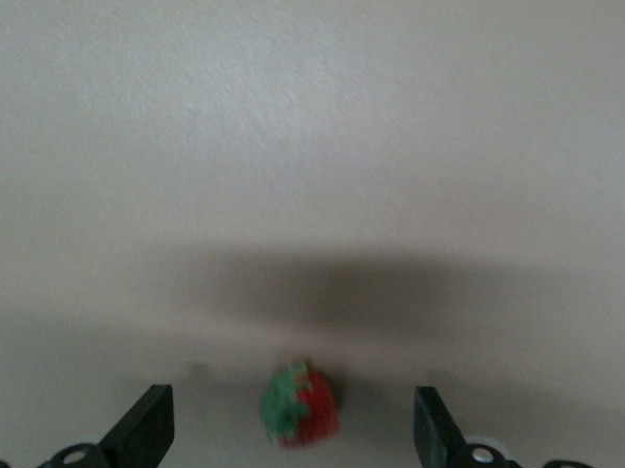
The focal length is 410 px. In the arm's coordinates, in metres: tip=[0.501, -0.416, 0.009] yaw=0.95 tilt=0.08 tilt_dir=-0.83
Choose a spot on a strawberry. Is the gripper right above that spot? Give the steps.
Strawberry: pixel (297, 409)
Spot straight below the gripper: (294, 395)
Error right in the picture ≈ 0.002 m
Error up in the picture ≈ -0.004 m
Picture right, in the arm's axes = (cos(yaw), sin(yaw)) = (cos(0.95), sin(0.95)) = (0.582, 0.813)
Picture up, in the arm's axes = (-sin(yaw), cos(yaw)) = (-0.813, 0.582)
Move = error right · picture right + error up · picture up = 0.002 · (0.582, 0.813) + (-0.004) · (-0.813, 0.582) = (0.004, -0.001) m
Goal = tip + move = (0.501, -0.416) + (0.004, -0.001) = (0.505, -0.417) m
Distance to move = √(0.004² + (-0.001)²) = 0.004 m
Lined up (within 0.02 m)? 0.004 < 0.02, so yes
